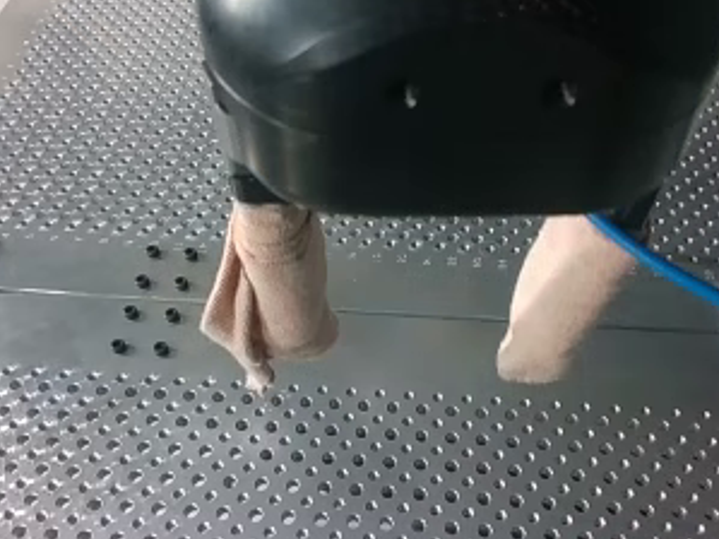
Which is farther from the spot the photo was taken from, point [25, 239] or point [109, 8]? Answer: point [109, 8]
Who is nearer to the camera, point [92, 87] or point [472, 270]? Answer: point [472, 270]
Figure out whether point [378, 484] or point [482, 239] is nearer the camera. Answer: point [378, 484]
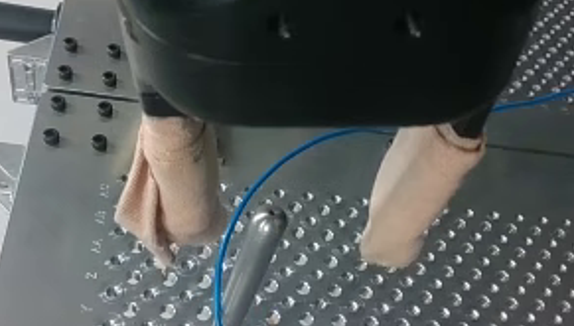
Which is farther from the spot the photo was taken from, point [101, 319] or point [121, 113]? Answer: point [121, 113]
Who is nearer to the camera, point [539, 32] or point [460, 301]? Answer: point [460, 301]
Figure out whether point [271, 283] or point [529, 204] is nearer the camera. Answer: point [271, 283]
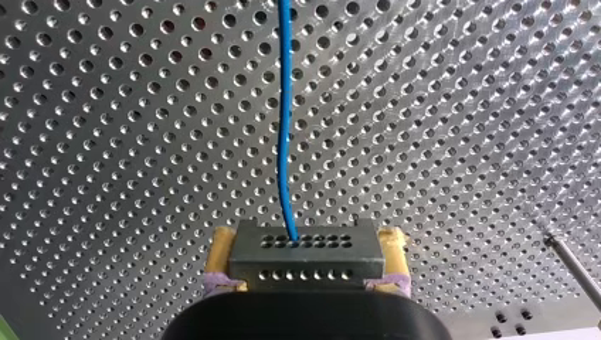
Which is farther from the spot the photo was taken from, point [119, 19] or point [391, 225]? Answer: point [391, 225]
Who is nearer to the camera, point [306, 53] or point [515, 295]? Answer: point [306, 53]
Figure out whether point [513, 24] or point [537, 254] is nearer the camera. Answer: point [513, 24]
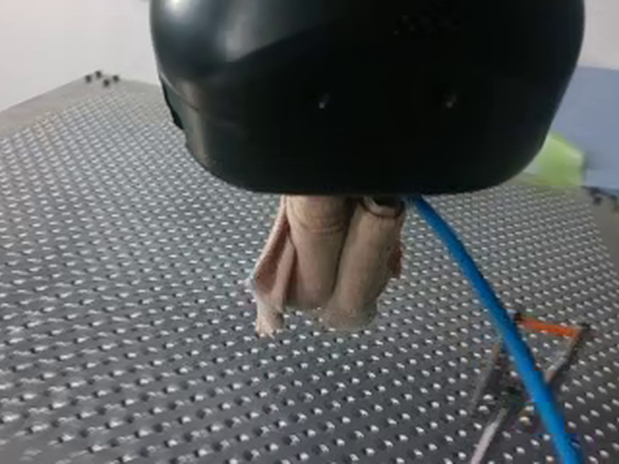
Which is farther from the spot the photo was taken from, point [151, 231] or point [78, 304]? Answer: point [151, 231]
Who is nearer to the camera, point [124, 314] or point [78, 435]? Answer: point [78, 435]
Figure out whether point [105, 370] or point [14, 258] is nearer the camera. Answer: point [105, 370]
